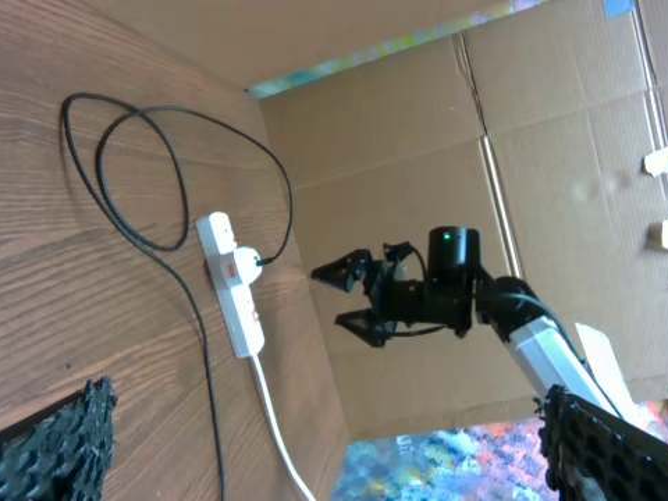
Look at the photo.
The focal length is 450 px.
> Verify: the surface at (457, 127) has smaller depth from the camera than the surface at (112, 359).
no
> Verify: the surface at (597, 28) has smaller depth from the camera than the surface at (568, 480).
no
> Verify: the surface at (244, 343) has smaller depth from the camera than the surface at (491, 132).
yes
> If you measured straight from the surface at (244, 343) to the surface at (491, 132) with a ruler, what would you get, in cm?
65.0 centimetres
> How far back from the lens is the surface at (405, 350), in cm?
101.0 centimetres
